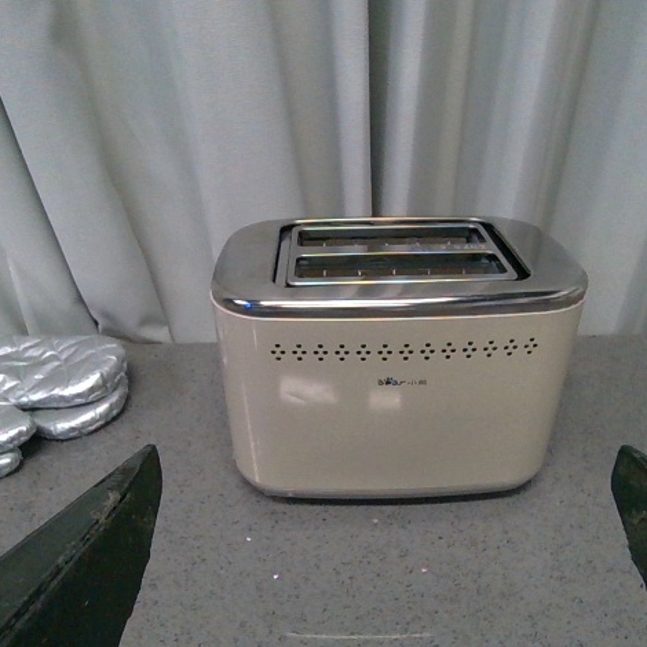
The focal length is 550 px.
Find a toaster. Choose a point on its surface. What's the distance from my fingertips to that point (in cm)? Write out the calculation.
Where the fingertips would meet: pixel (374, 459), depth ≈ 10.0 cm
Toaster: pixel (395, 350), depth ≈ 34.4 cm
Forward = object depth - fingertip depth = 34.4 - 10.0 = 24.4 cm
Right of the fingertips ≈ 3.3 cm
Down from the fingertips ≈ -1.4 cm
Total distance = √(forward² + right² + down²) = √(24.4² + 3.3² + (-1.4)²) = 24.7 cm
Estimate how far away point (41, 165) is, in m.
0.506
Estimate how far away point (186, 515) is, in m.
0.419
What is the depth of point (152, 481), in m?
0.095
